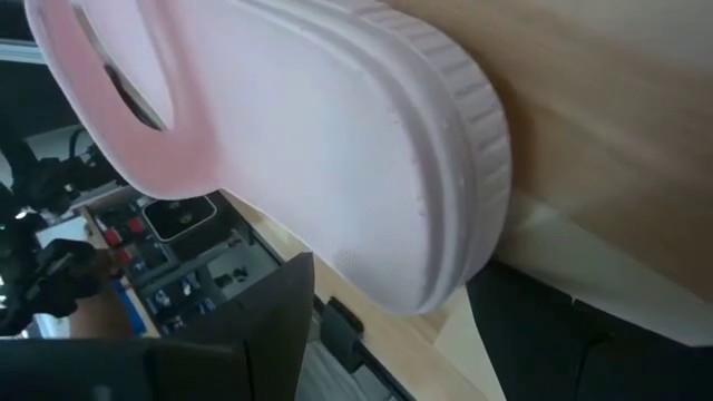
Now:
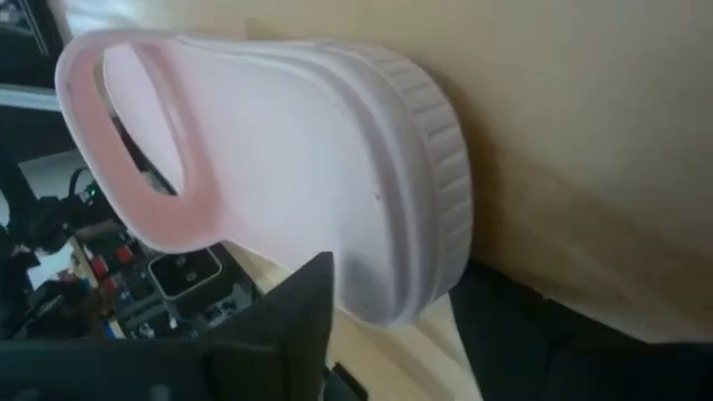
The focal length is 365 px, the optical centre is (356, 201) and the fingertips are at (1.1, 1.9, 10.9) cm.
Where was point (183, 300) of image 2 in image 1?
[178, 241]
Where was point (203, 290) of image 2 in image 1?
[198, 232]
